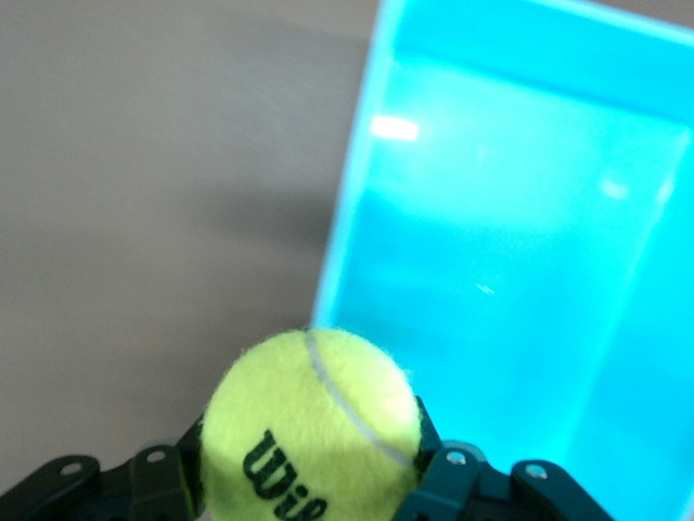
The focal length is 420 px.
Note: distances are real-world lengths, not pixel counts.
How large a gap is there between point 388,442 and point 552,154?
259 mm

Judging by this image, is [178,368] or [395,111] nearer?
[395,111]

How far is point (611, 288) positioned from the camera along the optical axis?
0.32m

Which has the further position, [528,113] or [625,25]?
[528,113]

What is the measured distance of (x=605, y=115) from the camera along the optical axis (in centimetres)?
29.0

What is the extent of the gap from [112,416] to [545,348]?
1.148 ft

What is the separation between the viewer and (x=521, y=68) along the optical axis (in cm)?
25.3

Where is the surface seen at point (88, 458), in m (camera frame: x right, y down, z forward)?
(-0.068, 0.051, 0.109)

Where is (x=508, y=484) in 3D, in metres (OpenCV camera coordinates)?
(0.039, 0.055, 0.103)

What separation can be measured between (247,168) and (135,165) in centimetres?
7.8

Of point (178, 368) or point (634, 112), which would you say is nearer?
point (634, 112)

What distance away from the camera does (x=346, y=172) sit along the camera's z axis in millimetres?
295

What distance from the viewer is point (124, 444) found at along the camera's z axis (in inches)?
13.33

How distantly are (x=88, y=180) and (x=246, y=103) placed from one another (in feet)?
0.41

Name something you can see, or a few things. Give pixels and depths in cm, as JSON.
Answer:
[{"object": "ball", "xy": [311, 426], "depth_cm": 11.1}]

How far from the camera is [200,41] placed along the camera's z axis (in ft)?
0.90

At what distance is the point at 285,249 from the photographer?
0.31 metres

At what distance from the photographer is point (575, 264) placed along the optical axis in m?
0.32
